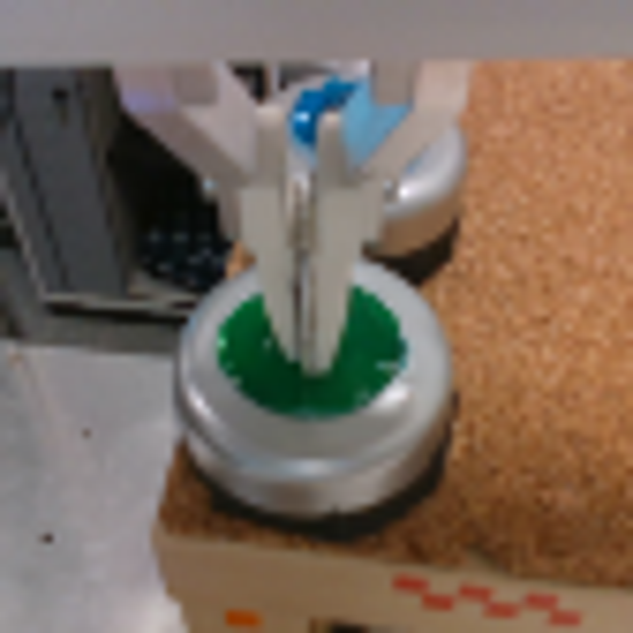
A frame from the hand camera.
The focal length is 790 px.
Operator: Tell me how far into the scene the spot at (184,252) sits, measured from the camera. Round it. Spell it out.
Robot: two hundred centimetres
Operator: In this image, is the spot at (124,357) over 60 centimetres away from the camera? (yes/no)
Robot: yes
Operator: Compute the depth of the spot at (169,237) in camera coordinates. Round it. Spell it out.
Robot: two hundred three centimetres
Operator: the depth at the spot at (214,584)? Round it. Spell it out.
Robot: twenty-one centimetres
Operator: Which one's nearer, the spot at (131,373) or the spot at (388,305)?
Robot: the spot at (388,305)
